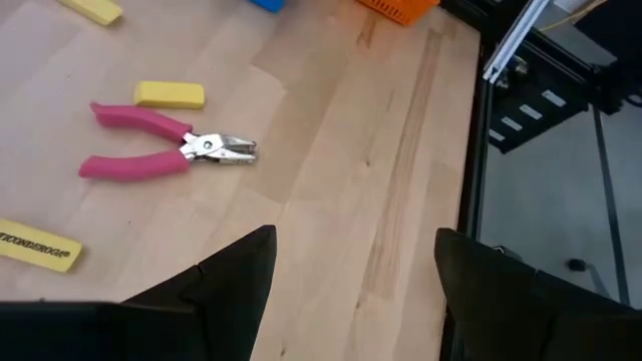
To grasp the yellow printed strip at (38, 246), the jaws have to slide left.
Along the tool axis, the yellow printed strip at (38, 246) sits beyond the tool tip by 9.4 cm.
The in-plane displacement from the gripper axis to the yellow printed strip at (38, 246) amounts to 20.5 cm left and 5.9 cm down.
